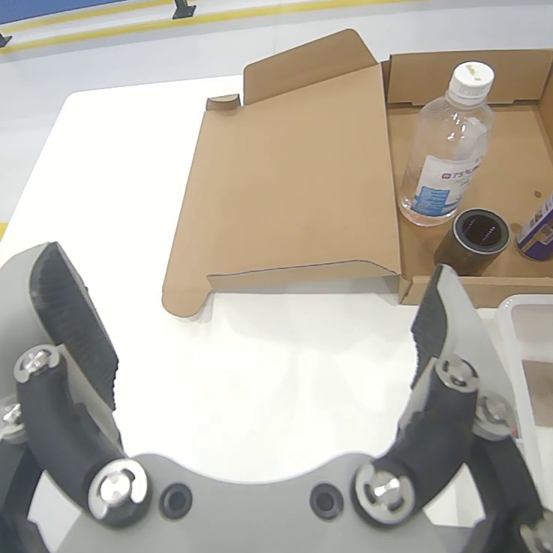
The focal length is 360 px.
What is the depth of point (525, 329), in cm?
34.8
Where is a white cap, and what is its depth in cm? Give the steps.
Position in the image: (473, 79)
Opposite edges: (463, 104), (477, 62)
Size in the image = √((477 - 463)² + (104 - 62)²) = 44 px
Real size ≈ 3.3 cm
Distance = focal length · real size / size in the image = 360 · 3.3 / 44 = 27.0 cm
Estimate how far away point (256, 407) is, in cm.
36.0
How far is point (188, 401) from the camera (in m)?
0.38
